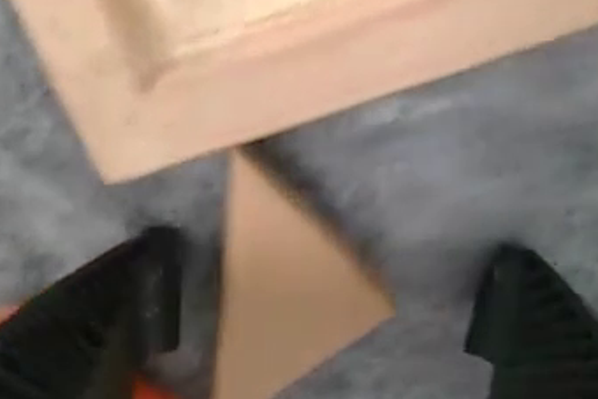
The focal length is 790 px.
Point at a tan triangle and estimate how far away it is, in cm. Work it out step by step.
Position in the image: (299, 299)
Edge pixels: (221, 291), (392, 303)
Apparent size = √((392 − 221)² + (303 − 291)²) = 171 px
Actual size ≈ 2.4 cm
Distance from the camera = focal length × actual size ÷ apparent size = 790 × 2.4 ÷ 171 = 11.1 cm
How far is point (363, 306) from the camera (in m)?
0.11
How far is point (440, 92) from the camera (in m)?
0.10
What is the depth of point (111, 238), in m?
0.12
